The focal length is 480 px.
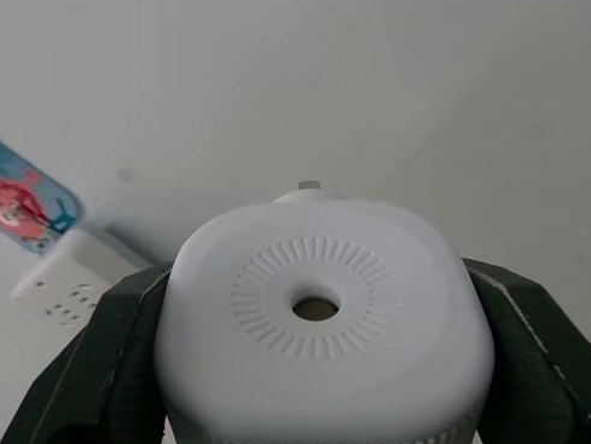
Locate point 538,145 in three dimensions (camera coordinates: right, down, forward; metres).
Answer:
(0.105, -0.033, 0.210)

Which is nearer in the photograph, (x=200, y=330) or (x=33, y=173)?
(x=200, y=330)

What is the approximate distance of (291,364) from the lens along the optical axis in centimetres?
7.1

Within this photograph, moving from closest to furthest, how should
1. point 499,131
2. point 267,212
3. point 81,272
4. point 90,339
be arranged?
point 90,339
point 267,212
point 499,131
point 81,272

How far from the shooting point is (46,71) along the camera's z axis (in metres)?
0.226

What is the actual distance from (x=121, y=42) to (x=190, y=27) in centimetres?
3.5

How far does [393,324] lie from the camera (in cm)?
7.5

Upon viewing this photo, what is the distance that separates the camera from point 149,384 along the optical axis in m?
0.072

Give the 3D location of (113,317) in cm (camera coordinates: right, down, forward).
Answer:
(-2.8, 1.5, 7.0)

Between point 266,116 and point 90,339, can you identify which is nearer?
point 90,339

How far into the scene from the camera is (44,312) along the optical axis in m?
0.276

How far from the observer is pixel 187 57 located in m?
0.212

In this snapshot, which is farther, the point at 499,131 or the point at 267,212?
the point at 499,131

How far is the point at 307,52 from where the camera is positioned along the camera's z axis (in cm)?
20.4

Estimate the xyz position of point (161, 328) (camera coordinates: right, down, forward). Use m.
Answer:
(-0.022, 0.017, 0.076)

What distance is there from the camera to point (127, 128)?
24.0 centimetres

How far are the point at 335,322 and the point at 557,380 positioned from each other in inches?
1.24

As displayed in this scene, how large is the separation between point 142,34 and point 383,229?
0.551ft

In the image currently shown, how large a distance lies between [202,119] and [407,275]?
0.172 m

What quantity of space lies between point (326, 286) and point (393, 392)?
0.074 ft

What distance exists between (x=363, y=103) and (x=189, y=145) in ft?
0.296

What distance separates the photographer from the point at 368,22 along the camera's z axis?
0.192 metres

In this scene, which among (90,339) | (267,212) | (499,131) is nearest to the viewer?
(90,339)
